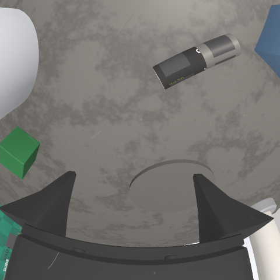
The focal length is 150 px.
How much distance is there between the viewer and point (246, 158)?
11.6cm

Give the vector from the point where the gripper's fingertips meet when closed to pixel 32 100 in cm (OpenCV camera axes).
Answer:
(-7.7, -5.3, -0.1)

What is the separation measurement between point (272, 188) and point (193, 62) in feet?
0.798

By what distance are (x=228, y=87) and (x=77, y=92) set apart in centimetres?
10.0

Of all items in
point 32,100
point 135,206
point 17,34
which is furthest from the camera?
point 135,206

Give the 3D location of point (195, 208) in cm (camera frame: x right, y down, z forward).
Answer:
(7.3, 9.0, 16.7)

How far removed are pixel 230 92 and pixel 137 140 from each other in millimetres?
75

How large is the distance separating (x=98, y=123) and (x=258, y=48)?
121mm

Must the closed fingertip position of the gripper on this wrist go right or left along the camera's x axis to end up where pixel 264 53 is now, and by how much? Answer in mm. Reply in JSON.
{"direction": "right", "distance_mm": 80}

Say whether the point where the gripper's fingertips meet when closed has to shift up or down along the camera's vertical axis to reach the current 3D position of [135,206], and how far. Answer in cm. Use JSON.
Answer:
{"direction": "down", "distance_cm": 5.9}

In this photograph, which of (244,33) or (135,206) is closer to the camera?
(244,33)

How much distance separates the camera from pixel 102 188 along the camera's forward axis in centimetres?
14.3

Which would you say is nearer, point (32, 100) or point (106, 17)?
point (106, 17)

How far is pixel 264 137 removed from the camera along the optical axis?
0.101 metres

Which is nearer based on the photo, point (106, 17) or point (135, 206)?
point (106, 17)

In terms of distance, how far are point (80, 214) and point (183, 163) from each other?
17.4 cm

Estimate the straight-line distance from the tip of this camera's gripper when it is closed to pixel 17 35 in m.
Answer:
0.111

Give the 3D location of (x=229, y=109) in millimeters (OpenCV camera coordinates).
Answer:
(64, -22, 89)

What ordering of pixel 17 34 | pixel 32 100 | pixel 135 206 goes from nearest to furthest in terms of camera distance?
pixel 17 34 → pixel 32 100 → pixel 135 206

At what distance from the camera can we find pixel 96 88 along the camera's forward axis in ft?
0.275

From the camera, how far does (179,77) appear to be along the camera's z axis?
2.62 inches

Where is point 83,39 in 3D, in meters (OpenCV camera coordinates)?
(-0.033, -0.058, 0.065)

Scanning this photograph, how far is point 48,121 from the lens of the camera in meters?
0.097

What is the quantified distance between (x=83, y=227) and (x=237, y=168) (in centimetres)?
26.8

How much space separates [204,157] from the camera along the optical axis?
0.115 meters

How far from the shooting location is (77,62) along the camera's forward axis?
74 millimetres

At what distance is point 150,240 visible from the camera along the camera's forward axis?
10.11 inches
